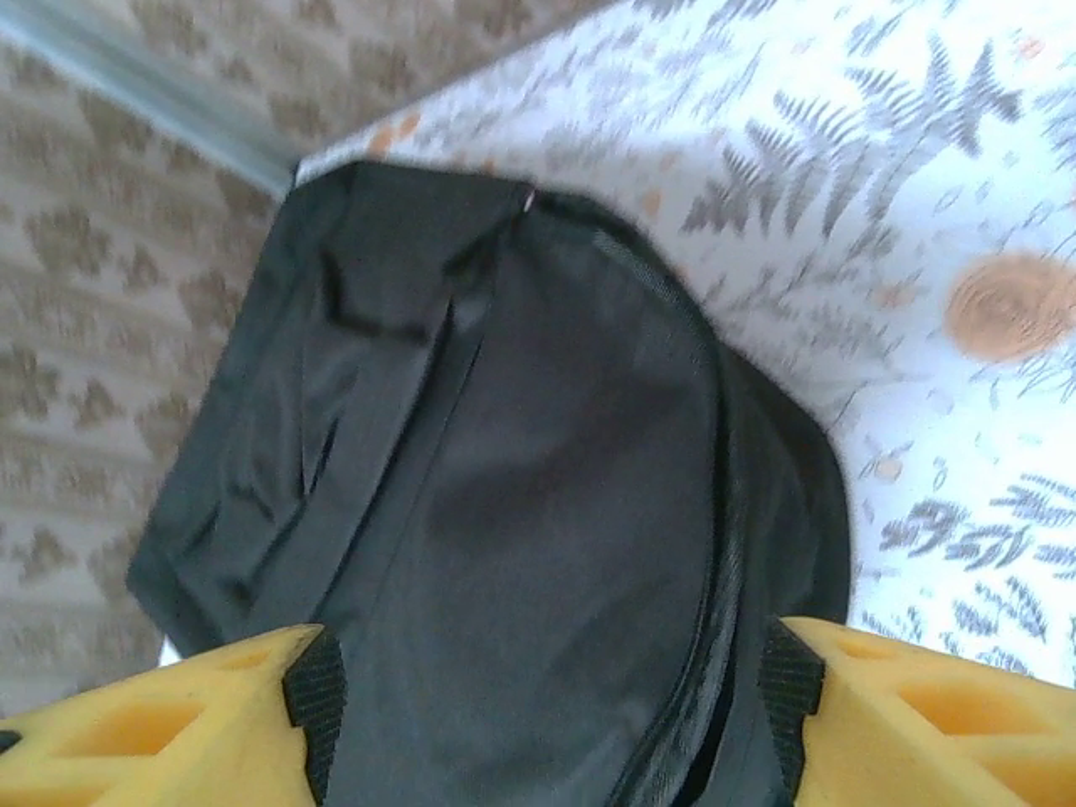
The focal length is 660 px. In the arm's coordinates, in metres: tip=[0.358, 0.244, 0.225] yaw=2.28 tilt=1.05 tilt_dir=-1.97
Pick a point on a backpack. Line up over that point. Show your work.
Backpack: at (479, 449)
Where the gripper would land: (896, 684)
Offset right in the image: about -0.113 m
Offset up in the image: about 0.091 m
Image right, in the arm's axes = (cos(yaw), sin(yaw)) = (cos(2.28), sin(2.28)) = (-0.651, 0.759)
Image up, in the arm's axes = (-sin(yaw), cos(yaw)) = (-0.759, -0.651)
Move = offset right * image right + offset up * image up = -0.113 * (-0.651, 0.759) + 0.091 * (-0.759, -0.651) = (0.004, -0.145) m
New position = tip + move = (0.358, 0.244) + (0.004, -0.145) = (0.362, 0.099) m
Distance to move = sqrt(0.004^2 + (-0.145)^2) = 0.145 m
Lined up before the move (within 0.02 m)? 0.145 >= 0.02, so no
